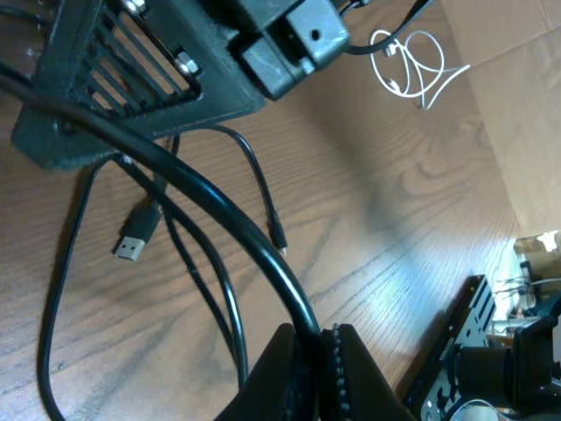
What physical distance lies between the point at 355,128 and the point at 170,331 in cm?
31.1

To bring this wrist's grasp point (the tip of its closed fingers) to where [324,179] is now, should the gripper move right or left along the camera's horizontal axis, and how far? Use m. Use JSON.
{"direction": "right", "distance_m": 0.037}

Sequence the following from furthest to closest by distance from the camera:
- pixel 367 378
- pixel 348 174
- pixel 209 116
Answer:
pixel 348 174 → pixel 209 116 → pixel 367 378

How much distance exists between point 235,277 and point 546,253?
4512mm

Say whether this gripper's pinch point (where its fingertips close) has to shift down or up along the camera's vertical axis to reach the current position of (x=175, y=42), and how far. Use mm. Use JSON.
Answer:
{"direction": "up", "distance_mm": 81}

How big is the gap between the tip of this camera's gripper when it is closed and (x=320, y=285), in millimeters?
254

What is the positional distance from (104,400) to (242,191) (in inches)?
6.47

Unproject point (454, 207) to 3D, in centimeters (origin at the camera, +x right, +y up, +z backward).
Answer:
(28.9, 0.5, -60.5)

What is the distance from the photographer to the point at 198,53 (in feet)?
0.357

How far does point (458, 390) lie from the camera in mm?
399

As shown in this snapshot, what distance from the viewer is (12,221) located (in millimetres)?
202

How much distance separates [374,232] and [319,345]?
355 millimetres

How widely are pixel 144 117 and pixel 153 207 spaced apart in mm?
141

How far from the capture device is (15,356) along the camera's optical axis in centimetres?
19.0

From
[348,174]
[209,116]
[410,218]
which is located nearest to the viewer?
[209,116]

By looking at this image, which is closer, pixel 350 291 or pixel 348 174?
pixel 350 291

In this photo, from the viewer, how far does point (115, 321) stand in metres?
0.222

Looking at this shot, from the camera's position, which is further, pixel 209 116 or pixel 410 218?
pixel 410 218

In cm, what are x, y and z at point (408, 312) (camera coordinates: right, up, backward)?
(15.2, -12.1, -43.6)

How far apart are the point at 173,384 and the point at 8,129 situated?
0.550ft

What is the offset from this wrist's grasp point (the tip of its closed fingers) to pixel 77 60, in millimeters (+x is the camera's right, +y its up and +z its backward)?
(-67, 78, -21)

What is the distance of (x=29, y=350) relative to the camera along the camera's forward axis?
194mm

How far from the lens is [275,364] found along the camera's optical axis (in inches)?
2.81

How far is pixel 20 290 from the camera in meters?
0.197

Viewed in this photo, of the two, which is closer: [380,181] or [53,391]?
[53,391]

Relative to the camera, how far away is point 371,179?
17.48 inches

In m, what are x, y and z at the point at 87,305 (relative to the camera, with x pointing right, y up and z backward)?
(-0.104, -0.051, -0.215)
